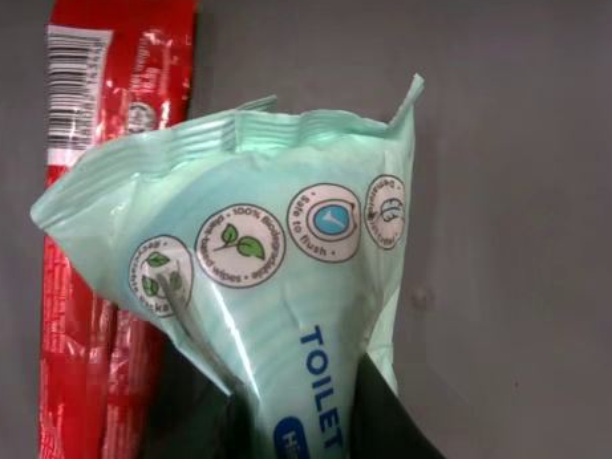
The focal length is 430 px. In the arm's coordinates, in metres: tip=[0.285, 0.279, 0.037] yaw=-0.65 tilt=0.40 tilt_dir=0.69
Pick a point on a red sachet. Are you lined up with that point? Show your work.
Red sachet: at (73, 321)
Spot straight below the gripper: (295, 373)
Gap right in the image ≈ -0.054 m
Gap up in the image ≈ 0.007 m
Image right, in the arm's axes = (cos(yaw), sin(yaw)) = (cos(-0.65), sin(-0.65)) = (0.796, -0.605)
Image up, in the arm's axes = (-sin(yaw), cos(yaw)) = (0.605, 0.796)
Move = gap right · image right + gap up · image up = -0.054 · (0.796, -0.605) + 0.007 · (0.605, 0.796) = (-0.039, 0.038) m
Goal = tip + move = (0.285, 0.279) + (-0.039, 0.038) = (0.246, 0.317) m
Distance to move = √((-0.039)² + 0.038²) = 0.054 m
Lined up (within 0.02 m)? 0.054 ≥ 0.02, so no
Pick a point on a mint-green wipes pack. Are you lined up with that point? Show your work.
Mint-green wipes pack: at (271, 273)
Spot straight below the gripper: (295, 373)
Gap right in the image ≈ -0.006 m
Gap up in the image ≈ 0.024 m
Image right, in the arm's axes = (cos(yaw), sin(yaw)) = (cos(-0.65), sin(-0.65)) = (0.796, -0.605)
Image up, in the arm's axes = (-sin(yaw), cos(yaw)) = (0.605, 0.796)
Move = gap right · image right + gap up · image up = -0.006 · (0.796, -0.605) + 0.024 · (0.605, 0.796) = (0.010, 0.023) m
Goal = tip + move = (0.285, 0.279) + (0.010, 0.023) = (0.295, 0.302) m
Distance to move = √(0.010² + 0.023²) = 0.025 m
Lined up (within 0.02 m)? 0.025 ≥ 0.02, so no
